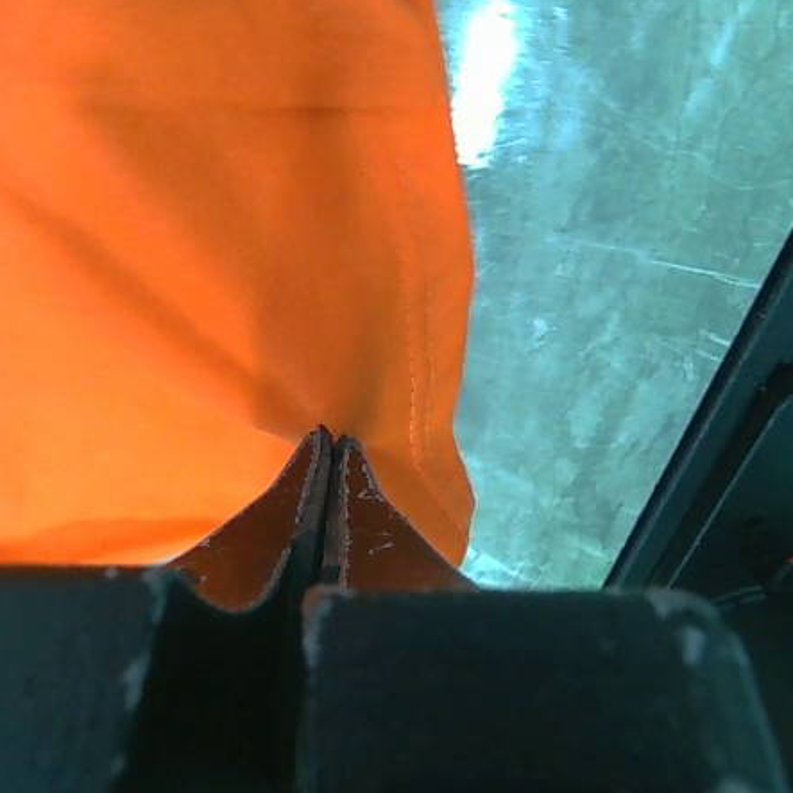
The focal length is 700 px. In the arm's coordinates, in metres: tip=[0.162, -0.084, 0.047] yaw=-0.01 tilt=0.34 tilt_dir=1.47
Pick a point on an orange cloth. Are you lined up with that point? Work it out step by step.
Orange cloth: pixel (129, 219)
Spot straight below the gripper: (338, 379)
Gap right in the picture ≈ -0.046 m
Gap up in the picture ≈ 0.040 m
Picture right, in the arm's axes = (cos(yaw), sin(yaw)) = (cos(-0.01), sin(-0.01)) = (1.000, -0.010)
Picture up, in the arm's axes = (-sin(yaw), cos(yaw)) = (0.010, 1.000)
Move = gap right × picture right + gap up × picture up = -0.046 × (1.000, -0.010) + 0.040 × (0.010, 1.000) = (-0.046, 0.040) m
Target = tip + move = (0.162, -0.084) + (-0.046, 0.040) = (0.116, -0.044) m
Length of the move = √((-0.046)² + 0.040²) = 0.061 m
Lined up (within 0.02 m)? 0.061 ≥ 0.02, so no
